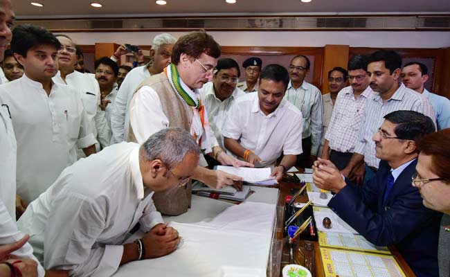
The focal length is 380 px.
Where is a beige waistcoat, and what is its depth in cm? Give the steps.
Pixel: (175, 119)
Edge pixels: (163, 72), (175, 215)
Apparent size = sqrt((175 - 163)^2 + (215 - 72)^2) = 144 px
True size ≈ 68.1 cm
Depth = focal length * true size / apparent size = 380 * 68.1 / 144 = 179.7 cm
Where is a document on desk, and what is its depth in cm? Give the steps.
Pixel: (349, 242)
Edge pixels: (318, 236), (390, 251)
Apparent size = sqrt((390 - 318)^2 + (251 - 236)^2) = 74 px
True size ≈ 31.1 cm
Depth = focal length * true size / apparent size = 380 * 31.1 / 74 = 159.7 cm
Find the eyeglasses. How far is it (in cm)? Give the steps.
Pixel: (422, 180)
Edge pixels: (412, 180), (442, 179)
Apparent size = sqrt((442 - 412)^2 + (180 - 179)^2) = 30 px
True size ≈ 11.9 cm
Depth = focal length * true size / apparent size = 380 * 11.9 / 30 = 150.7 cm
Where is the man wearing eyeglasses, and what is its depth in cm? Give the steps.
Pixel: (182, 113)
Edge pixels: (179, 38), (185, 211)
Apparent size = sqrt((185 - 179)^2 + (211 - 38)^2) = 173 px
True size ≈ 83.5 cm
Depth = focal length * true size / apparent size = 380 * 83.5 / 173 = 183.4 cm
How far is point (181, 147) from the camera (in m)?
1.364
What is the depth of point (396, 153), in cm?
180.7
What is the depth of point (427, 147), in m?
1.443
